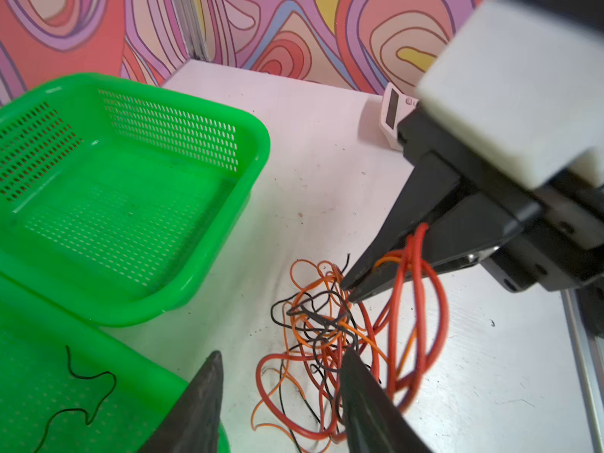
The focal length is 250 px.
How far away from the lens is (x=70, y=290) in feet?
0.641

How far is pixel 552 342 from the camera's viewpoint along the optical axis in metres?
0.297

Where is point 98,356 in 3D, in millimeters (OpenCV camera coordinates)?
(-148, 88, 173)

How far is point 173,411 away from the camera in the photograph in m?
0.064

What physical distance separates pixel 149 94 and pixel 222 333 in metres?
0.322

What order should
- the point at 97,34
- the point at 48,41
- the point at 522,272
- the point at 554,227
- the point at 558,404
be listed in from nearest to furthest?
the point at 554,227 < the point at 522,272 < the point at 558,404 < the point at 48,41 < the point at 97,34

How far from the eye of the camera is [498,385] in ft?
0.891

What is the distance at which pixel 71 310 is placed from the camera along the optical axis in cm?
18.5

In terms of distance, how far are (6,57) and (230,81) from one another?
0.342m

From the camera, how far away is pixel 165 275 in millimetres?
301

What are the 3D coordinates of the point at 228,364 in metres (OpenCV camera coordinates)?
(-0.078, 0.135, 0.262)

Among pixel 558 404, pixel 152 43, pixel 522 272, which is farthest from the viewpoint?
pixel 152 43

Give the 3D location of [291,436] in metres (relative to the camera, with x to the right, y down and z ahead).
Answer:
(-0.011, 0.180, 0.236)

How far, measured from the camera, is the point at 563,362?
28.8cm

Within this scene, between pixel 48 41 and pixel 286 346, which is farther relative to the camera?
pixel 48 41

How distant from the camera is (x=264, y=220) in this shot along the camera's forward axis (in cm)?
35.5

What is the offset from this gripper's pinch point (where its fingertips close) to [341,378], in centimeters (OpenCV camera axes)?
(2.3, 0.3, 0.2)

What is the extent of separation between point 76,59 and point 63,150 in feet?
0.480

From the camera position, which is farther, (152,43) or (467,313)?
(152,43)

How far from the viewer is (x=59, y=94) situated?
13.76 inches

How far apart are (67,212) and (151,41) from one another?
0.385 m

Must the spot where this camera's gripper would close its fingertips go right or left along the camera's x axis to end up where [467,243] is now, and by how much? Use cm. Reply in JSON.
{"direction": "right", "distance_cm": 7.9}

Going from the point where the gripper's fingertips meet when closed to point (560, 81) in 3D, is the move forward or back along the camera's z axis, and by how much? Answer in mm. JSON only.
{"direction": "back", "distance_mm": 44}

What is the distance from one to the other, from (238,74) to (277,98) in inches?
5.03

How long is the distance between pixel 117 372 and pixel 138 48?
0.572 meters

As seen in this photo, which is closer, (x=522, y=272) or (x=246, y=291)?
(x=522, y=272)

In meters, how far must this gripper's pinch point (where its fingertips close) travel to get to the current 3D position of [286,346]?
0.192
